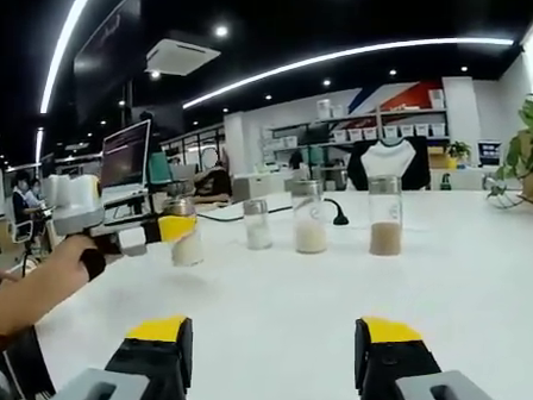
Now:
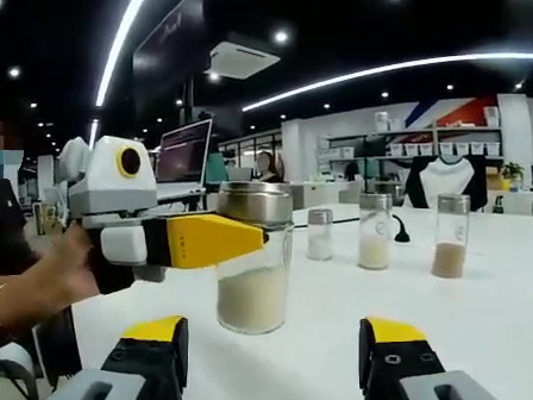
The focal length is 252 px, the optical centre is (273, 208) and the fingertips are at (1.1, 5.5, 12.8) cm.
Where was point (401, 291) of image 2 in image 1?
[340, 272]
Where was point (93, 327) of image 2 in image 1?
[56, 347]
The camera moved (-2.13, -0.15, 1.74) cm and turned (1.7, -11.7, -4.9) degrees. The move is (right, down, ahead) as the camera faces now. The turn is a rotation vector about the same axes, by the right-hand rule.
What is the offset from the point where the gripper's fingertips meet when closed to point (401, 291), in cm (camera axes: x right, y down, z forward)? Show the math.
Match in image 1: (340, 272)
Lens distortion: too large to triangulate
Estimated depth ≈ 29.3 cm
Right of the camera ≈ 17.2 cm
Down from the camera ≈ 11.1 cm
From the fingertips = (right, down, depth) − fingertips = (17.2, 11.1, 29.3) − (1.1, 5.5, 12.8) = (16.1, 5.6, 16.5) cm
Is that point where the fingertips would close? no
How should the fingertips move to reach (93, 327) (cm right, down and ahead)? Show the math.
Match in image 1: (56, 347)
Lens distortion: too large to triangulate
Estimated depth ≈ 21.0 cm
Right of the camera ≈ -20.6 cm
Down from the camera ≈ 13.8 cm
From the fingertips = (right, down, depth) − fingertips = (-20.6, 13.8, 21.0) − (1.1, 5.5, 12.8) = (-21.7, 8.3, 8.2) cm
Is that point where the fingertips would close? no
